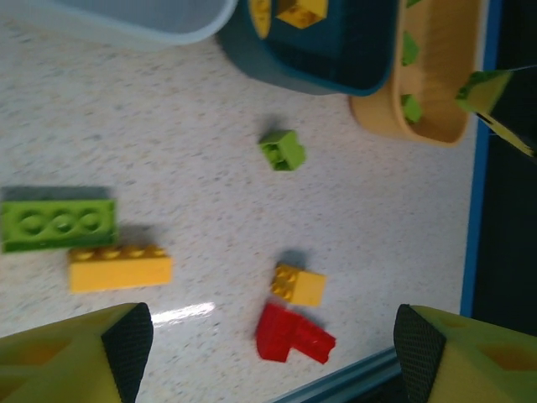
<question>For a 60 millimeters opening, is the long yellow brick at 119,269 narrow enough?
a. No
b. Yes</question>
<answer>b</answer>
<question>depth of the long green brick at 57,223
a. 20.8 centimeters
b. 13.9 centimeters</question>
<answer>a</answer>
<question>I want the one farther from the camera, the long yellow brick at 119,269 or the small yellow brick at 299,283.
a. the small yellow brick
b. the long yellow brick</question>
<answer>a</answer>
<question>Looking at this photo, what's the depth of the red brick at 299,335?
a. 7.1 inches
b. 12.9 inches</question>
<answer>b</answer>
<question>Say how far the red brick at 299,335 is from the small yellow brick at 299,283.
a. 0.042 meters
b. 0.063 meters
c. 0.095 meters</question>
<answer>b</answer>
